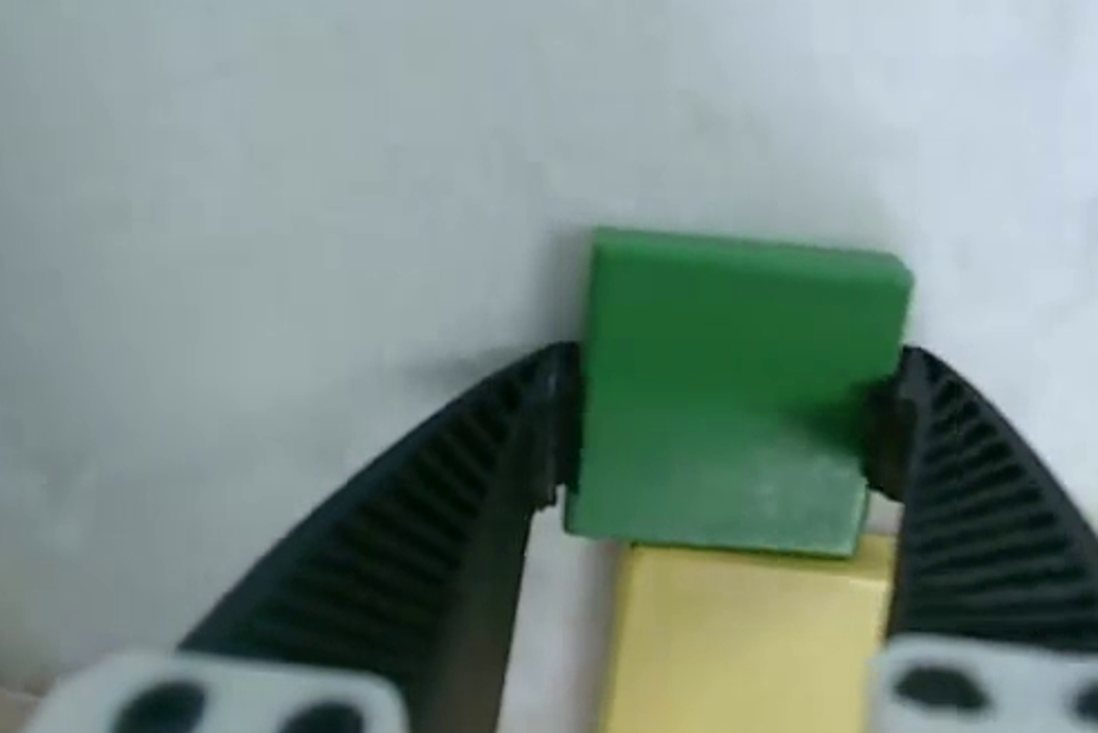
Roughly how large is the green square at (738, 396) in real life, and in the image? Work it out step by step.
True span ≈ 4.1 cm
Endpoints: (724, 547), (754, 241)
Span in pixels = √((754 - 724)² + (547 - 241)²) = 307 px
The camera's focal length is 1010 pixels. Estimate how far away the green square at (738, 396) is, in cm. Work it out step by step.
Depth = focal length · true span / span in pixels = 1010 · 4.1 / 307 = 13.5 cm
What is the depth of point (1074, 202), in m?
0.133
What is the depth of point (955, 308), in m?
0.136
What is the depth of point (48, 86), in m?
0.126
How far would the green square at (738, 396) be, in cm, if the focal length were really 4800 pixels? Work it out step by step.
Depth = focal length · true span / span in pixels = 4800 · 4.1 / 307 = 64.1 cm
